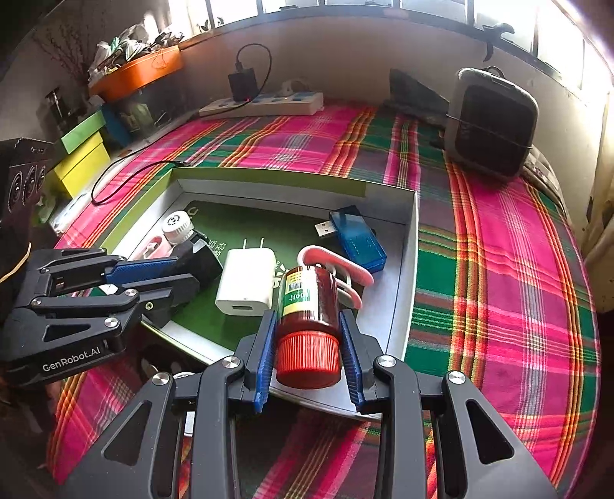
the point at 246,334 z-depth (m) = 0.138
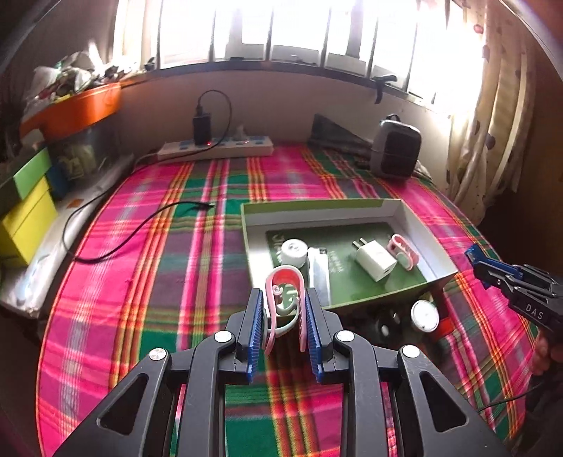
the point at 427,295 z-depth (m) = 0.182
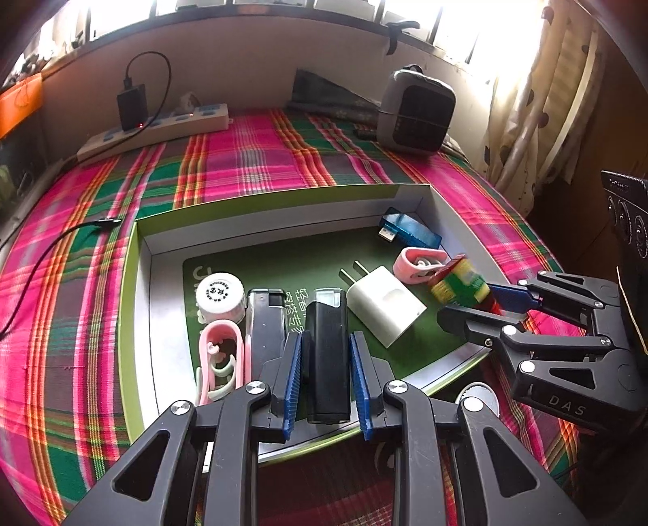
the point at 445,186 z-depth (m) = 0.300
